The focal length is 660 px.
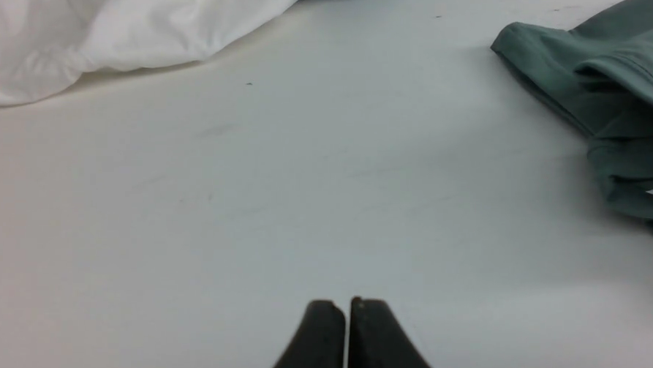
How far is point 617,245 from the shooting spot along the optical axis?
0.287 m

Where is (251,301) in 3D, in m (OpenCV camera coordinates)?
(-0.032, 0.049, 0.279)

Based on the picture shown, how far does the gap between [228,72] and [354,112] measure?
9.3 cm

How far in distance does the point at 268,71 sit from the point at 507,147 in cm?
15.9

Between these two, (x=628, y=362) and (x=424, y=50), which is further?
(x=424, y=50)

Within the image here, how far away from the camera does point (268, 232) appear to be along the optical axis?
1.015 ft

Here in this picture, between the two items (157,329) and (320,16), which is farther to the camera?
(320,16)

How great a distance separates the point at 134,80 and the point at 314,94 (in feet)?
0.391

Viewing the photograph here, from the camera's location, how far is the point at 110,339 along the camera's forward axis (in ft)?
0.886

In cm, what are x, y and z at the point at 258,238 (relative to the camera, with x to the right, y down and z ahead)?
(-3.2, 2.5, 30.7)

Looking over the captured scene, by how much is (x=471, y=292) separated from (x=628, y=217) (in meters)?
0.086

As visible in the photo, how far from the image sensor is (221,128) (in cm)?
37.5

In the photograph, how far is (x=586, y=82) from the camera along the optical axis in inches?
12.60

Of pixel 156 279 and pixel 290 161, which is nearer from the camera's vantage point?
pixel 156 279

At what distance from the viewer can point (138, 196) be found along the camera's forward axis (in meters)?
0.337

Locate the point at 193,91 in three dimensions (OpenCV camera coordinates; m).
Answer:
(-0.082, -0.057, 0.406)

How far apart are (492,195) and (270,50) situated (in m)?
0.192

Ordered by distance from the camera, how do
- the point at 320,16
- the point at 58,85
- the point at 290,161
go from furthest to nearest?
the point at 320,16 > the point at 58,85 > the point at 290,161

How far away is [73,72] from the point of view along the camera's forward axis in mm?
399

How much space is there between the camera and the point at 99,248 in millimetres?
311

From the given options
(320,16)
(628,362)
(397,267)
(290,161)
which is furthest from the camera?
(320,16)

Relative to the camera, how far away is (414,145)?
1.147 ft

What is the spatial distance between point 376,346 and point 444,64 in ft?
1.095
